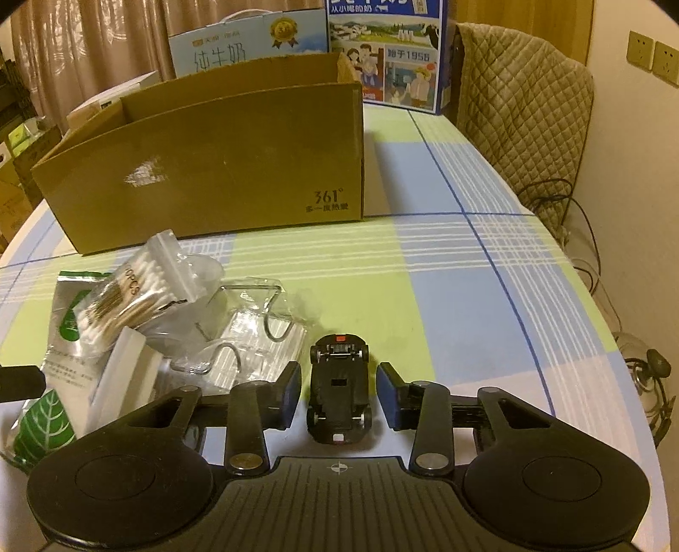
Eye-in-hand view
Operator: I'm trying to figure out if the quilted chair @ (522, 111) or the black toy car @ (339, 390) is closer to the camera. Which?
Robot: the black toy car
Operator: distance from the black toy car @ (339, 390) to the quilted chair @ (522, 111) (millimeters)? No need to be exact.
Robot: about 743mm
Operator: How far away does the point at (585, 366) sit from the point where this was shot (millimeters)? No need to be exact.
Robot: about 177mm
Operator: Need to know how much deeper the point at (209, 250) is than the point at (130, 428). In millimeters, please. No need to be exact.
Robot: about 216mm
